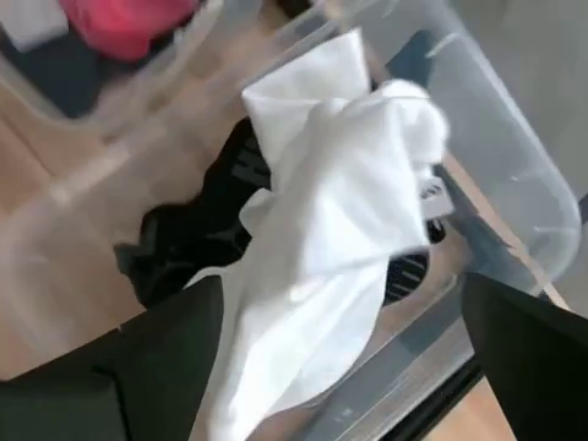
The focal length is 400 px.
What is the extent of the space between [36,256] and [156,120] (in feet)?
0.448

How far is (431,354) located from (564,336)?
0.304 m

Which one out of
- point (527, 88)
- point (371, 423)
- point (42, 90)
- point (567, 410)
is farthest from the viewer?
point (527, 88)

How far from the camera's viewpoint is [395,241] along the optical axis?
0.403 feet

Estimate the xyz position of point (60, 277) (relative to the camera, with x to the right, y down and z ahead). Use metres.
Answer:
(-0.176, 0.043, 0.304)

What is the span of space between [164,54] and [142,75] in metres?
0.022

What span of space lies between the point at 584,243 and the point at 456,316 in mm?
1277

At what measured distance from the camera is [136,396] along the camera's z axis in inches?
2.45

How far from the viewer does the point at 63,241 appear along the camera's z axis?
305 mm

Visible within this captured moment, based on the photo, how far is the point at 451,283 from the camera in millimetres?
346

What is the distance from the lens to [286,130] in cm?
17.6

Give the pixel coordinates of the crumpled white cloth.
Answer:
(328, 208)

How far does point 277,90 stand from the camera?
18.0 centimetres

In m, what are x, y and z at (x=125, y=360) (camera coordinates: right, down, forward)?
(-0.026, 0.022, 0.061)

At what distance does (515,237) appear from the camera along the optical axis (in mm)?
354

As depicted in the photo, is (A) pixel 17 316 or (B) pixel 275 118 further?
(A) pixel 17 316

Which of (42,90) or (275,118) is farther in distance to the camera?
(42,90)

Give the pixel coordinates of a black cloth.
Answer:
[200, 233]

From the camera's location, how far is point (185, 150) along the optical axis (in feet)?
1.039
